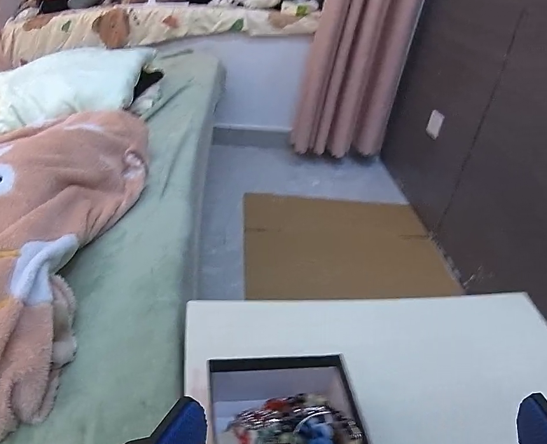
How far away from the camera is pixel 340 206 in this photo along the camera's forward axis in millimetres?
1499

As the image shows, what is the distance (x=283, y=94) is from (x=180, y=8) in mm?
641

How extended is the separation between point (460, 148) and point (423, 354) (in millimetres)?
1066

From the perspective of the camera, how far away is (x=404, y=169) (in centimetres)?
164.1

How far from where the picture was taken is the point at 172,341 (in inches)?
14.48

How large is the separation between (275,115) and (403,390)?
5.399 ft

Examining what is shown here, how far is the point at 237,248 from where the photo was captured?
1224mm

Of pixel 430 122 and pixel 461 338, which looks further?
pixel 430 122

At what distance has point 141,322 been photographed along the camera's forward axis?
0.375 meters

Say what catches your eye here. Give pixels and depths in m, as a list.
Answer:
- small black box (295, 441): 0.247 m
- white table (455, 359): 0.360 m

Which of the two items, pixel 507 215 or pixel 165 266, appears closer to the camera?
pixel 165 266

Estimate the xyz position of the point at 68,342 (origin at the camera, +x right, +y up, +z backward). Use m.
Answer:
(-0.204, -0.103, -0.330)

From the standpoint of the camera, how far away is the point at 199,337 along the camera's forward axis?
36.1 cm

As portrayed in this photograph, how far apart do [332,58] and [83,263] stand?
139.1cm

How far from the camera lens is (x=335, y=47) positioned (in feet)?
4.941

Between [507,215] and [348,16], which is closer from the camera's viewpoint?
[507,215]

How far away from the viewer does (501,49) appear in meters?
1.006

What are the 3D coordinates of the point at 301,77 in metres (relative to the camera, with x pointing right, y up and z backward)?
(0.101, 0.668, -1.723)
